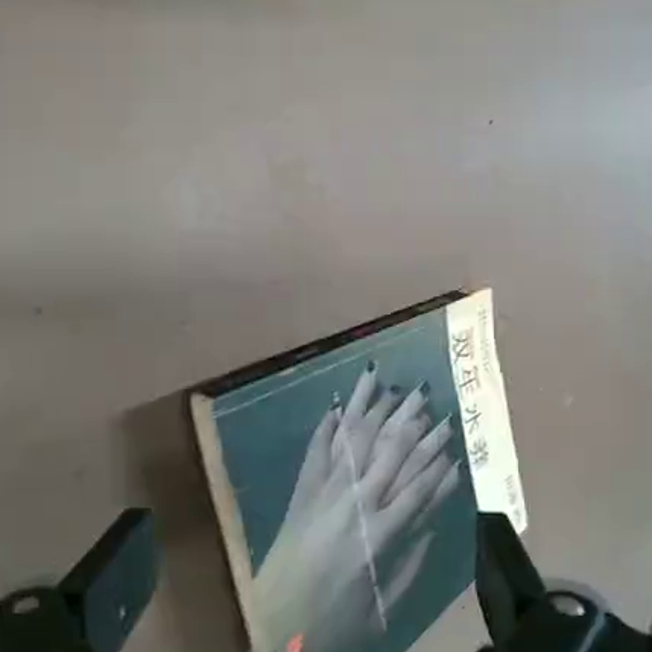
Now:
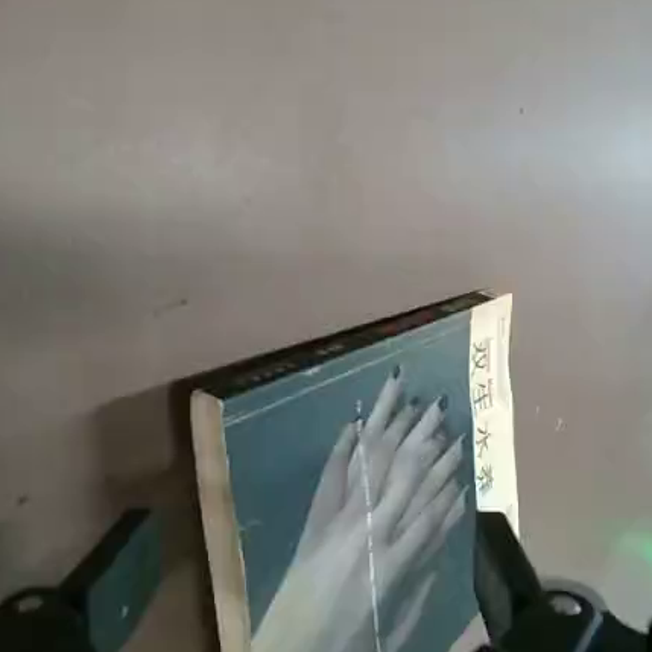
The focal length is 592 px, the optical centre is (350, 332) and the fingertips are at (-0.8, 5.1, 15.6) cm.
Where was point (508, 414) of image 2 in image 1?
[500, 394]
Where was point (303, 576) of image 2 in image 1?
[296, 531]
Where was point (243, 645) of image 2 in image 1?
[248, 581]
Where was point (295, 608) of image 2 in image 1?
[292, 556]
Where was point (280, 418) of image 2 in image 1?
[262, 409]
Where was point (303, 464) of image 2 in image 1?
[289, 443]
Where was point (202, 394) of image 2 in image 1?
[197, 394]
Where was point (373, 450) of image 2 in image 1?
[354, 431]
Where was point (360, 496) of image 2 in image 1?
[346, 468]
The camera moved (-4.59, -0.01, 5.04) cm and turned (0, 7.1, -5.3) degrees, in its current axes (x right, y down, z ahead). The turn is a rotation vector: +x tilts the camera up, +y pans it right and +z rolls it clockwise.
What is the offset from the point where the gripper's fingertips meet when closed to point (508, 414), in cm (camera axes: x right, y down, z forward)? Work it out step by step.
Match in image 1: (500, 394)
Lens distortion: small
Corrected for the turn = (500, 394) rotated by (0, -7.1, 5.3) degrees = (418, 403)
Disparity in x = 418 − 508 = -90 px
Pixels from centre = 418 − 350 = 68 px
Depth = (focal length × move right − pixels from centre × move ahead) / disparity = (592 × (-4.59) − 68 × 5.04) / (-90) = (-2717.28 − 342.72) / (-90) = -3060 / (-90) = 34.0 cm
Right of the camera = (x − centre x) × depth / focal length = (508 − 350) × 34.0 / 592 = 9.1 cm
Down from the camera = (y − centre y) × depth / focal length = (414 − 332) × 34.0 / 592 = 4.7 cm
From the fingertips = (right, down, depth) − fingertips = (9.1, 4.7, 34.0) − (-0.8, 5.1, 15.6) = (9.9, -0.4, 18.4) cm
Between the fingers? no
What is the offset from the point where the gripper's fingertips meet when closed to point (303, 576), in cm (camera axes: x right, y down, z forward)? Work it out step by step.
Match in image 1: (296, 531)
Lens distortion: small
Corrected for the turn = (296, 531) rotated by (0, -7.1, 5.3) degrees = (202, 526)
Disparity in x = 202 − 303 = -101 px
Pixels from centre = 202 − 350 = -148 px
Depth = (focal length × move right − pixels from centre × move ahead) / disparity = (592 × (-4.59) − (-148) × 5.04) / (-101) = (-2717.28 − (-745.92)) / (-101) = -1971.36 / (-101) = 19.5 cm
Right of the camera = (x − centre x) × depth / focal length = (303 − 350) × 19.5 / 592 = -1.5 cm
Down from the camera = (y − centre y) × depth / focal length = (576 − 332) × 19.5 / 592 = 8.0 cm
From the fingertips = (right, down, depth) − fingertips = (-1.5, 8.0, 19.5) − (-0.8, 5.1, 15.6) = (-0.7, 2.9, 3.9) cm
Between the fingers? no
